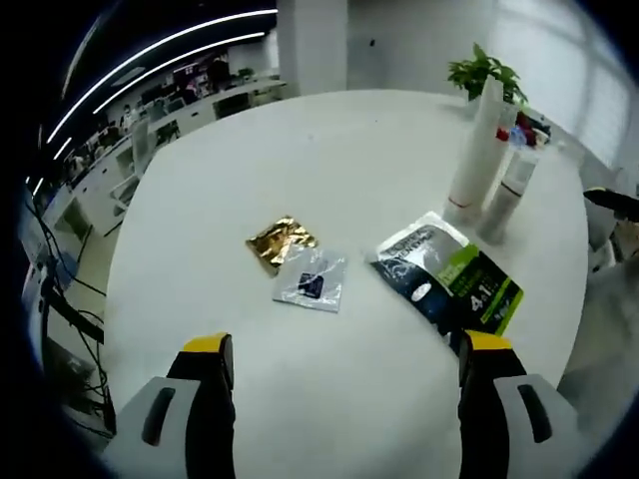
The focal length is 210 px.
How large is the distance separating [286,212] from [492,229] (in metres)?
0.26

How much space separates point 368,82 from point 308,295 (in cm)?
333.7

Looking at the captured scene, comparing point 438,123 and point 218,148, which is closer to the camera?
point 218,148

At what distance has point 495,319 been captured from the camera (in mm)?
157

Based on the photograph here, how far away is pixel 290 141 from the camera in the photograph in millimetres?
411

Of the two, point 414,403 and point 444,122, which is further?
point 444,122

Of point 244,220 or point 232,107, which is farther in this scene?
point 232,107

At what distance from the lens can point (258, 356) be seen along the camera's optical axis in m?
0.15

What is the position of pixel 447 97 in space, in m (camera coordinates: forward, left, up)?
(1.034, -0.735, 1.013)

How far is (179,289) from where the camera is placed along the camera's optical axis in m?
0.19

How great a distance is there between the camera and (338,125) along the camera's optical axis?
0.47m

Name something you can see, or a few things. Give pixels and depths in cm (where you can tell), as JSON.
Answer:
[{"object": "plant", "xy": [486, 72]}, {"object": "gold sachet", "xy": [281, 241], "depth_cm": 22.8}, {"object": "tube", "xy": [477, 150], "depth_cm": 15.9}, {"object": "green-black pouch", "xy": [446, 282], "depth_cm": 18.6}, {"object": "silvery sachet", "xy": [312, 282], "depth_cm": 19.5}]

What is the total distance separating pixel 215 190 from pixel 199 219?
0.232ft

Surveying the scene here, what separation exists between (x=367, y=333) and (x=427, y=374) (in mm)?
63

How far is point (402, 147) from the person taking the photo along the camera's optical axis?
385 millimetres

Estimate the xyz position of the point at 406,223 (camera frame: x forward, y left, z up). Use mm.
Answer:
(243, -80, 27)

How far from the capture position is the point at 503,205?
0.18 meters

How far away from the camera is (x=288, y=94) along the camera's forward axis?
7.118 ft
